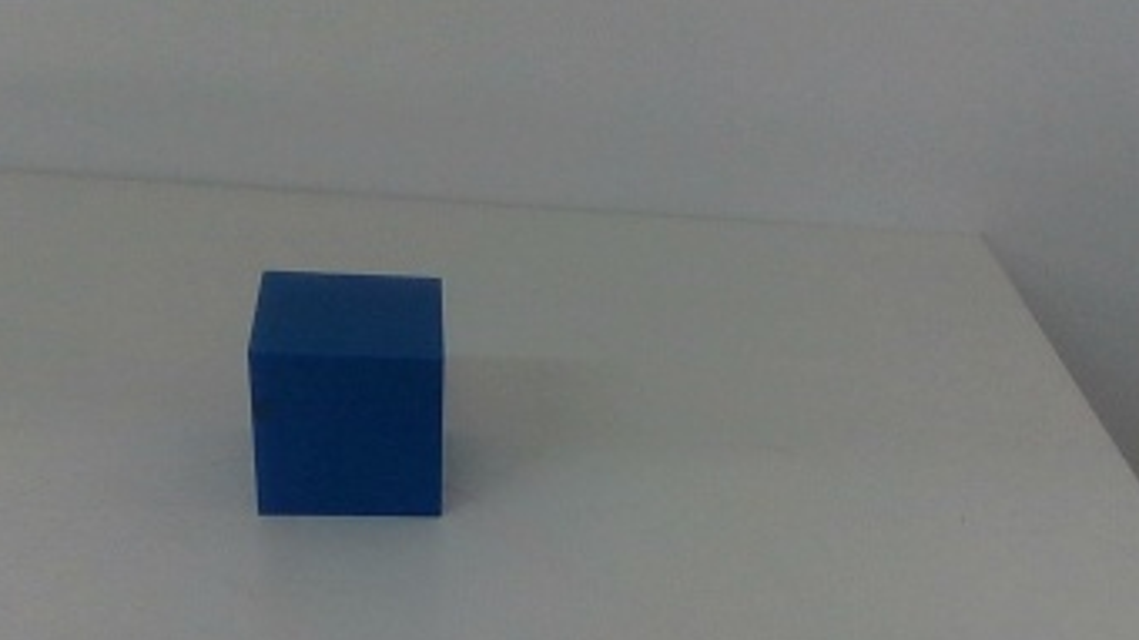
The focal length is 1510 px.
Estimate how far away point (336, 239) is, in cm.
60.9
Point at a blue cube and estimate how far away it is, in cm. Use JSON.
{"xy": [350, 326], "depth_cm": 42.1}
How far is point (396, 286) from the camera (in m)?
0.455
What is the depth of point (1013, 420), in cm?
52.1
